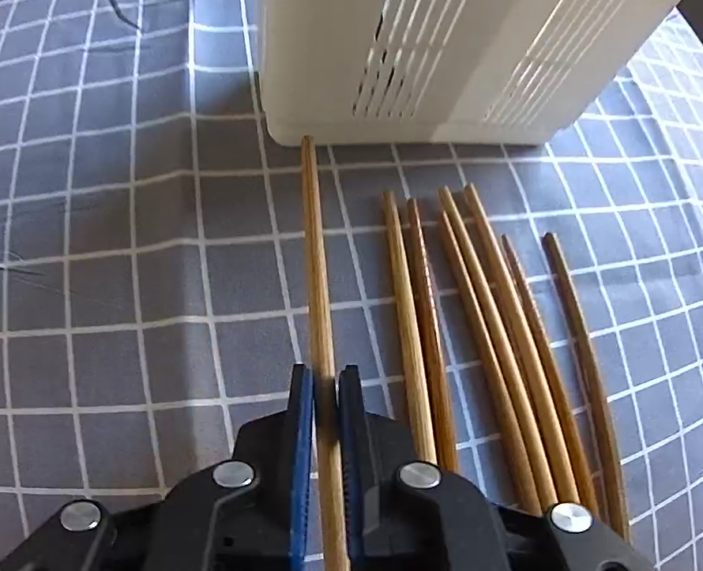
| the spot at (569, 29) to the table at (9, 218) dist | 210 millimeters |
| distance camera to the table at (9, 218) | 151 millimeters |
| estimated depth of the spot at (181, 452) | 140 millimeters |
| sensor-to-spot at (389, 372) distance | 161 millimeters |
| measured depth of the spot at (184, 69) | 186 millimeters |
